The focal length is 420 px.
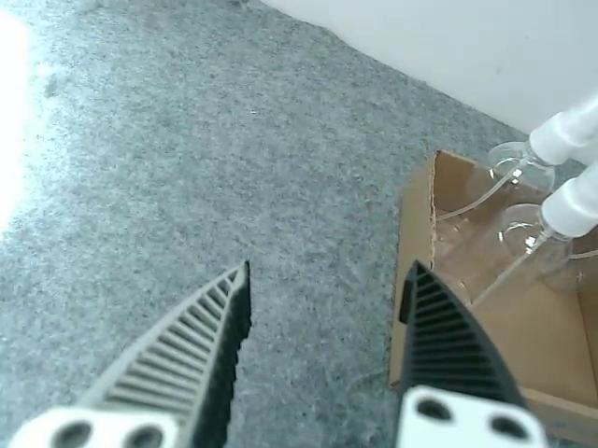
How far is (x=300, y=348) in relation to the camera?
0.261 metres

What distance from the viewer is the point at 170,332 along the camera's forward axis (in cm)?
9.8

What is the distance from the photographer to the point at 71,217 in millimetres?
265

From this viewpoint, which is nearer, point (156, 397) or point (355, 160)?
point (156, 397)

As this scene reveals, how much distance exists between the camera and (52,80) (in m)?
0.321

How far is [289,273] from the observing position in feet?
0.936

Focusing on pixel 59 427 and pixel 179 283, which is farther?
pixel 179 283

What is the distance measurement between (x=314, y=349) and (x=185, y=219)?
4.74 inches

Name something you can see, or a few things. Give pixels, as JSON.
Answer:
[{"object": "box", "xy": [416, 242]}]

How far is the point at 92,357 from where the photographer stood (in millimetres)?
225

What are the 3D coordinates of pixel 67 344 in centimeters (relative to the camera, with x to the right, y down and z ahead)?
(-12.4, 6.3, 22.6)

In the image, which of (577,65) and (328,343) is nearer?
(328,343)

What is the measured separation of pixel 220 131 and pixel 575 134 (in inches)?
9.43

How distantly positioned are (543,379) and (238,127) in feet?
0.971

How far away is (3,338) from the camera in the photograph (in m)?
0.219

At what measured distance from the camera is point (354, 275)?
29.6cm

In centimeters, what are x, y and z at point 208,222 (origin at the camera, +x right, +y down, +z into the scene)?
(-6.2, -0.3, 28.9)

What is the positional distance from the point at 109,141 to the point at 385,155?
0.223 metres
